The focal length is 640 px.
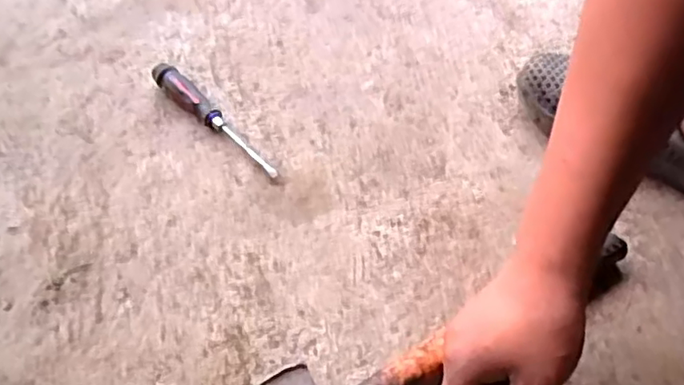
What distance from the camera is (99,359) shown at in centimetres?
49.5

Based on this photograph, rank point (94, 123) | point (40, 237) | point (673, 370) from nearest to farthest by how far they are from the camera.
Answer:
1. point (673, 370)
2. point (40, 237)
3. point (94, 123)

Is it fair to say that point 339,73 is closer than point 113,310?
No

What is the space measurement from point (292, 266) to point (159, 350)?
4.92 inches

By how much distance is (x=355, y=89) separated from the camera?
67.3 centimetres

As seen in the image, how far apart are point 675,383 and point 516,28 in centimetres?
42.2

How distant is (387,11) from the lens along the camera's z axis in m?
0.75

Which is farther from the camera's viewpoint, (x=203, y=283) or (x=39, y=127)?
(x=39, y=127)

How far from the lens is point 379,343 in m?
0.51

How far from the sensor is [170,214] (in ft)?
1.89

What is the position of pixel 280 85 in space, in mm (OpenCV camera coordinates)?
(-65, -113, 672)

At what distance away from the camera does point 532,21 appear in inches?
29.63

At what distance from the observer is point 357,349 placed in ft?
1.64

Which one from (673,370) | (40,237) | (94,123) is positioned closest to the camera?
(673,370)

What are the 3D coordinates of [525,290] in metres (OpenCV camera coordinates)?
(0.116, 0.062, 0.403)

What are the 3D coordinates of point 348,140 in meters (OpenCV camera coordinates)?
(0.007, -0.051, 0.632)

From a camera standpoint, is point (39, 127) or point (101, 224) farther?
point (39, 127)

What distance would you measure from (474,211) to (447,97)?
0.15 metres

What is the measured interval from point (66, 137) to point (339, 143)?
26.9 centimetres

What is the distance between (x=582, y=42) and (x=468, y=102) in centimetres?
28.3

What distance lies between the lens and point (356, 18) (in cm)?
74.0

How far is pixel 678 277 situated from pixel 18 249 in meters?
0.57

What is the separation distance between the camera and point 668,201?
0.59 m
